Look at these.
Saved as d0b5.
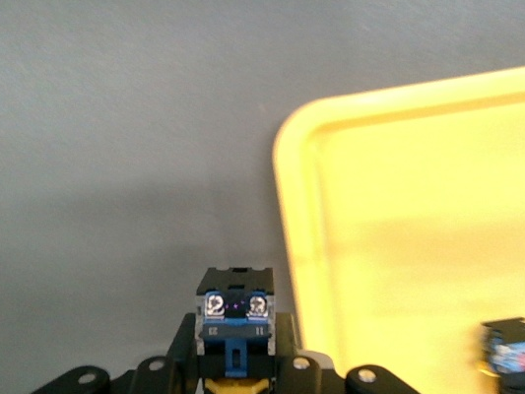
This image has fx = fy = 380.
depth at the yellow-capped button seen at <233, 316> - 5.5 inches.
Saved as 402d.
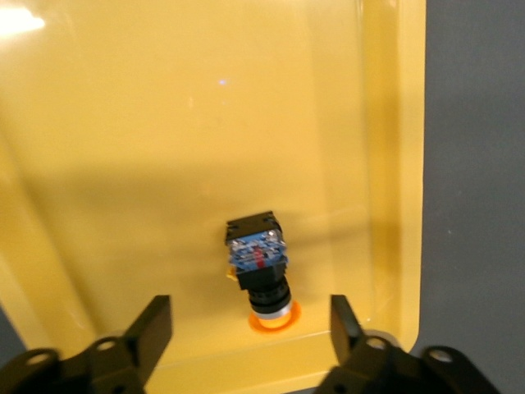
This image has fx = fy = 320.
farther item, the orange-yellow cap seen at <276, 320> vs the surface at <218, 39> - The orange-yellow cap seen at <276, 320>.
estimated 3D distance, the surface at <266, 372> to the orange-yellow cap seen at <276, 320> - 2.6 inches.
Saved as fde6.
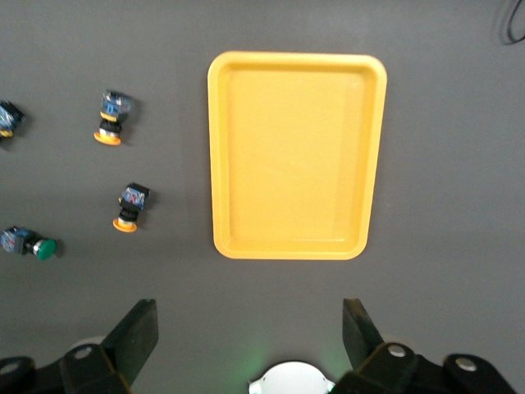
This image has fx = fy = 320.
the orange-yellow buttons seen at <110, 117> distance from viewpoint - 18.9 inches.
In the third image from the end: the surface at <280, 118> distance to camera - 10.8 inches.
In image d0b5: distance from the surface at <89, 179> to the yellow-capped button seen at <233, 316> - 8.3 inches.
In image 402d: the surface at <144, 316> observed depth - 5.2 inches.
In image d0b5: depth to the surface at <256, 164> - 11.2 inches.
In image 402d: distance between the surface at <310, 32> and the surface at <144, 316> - 6.7 inches.
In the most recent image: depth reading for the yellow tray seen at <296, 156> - 20.9 inches.
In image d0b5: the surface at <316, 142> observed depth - 10.7 inches.
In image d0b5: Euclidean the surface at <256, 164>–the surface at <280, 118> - 1.5 inches.
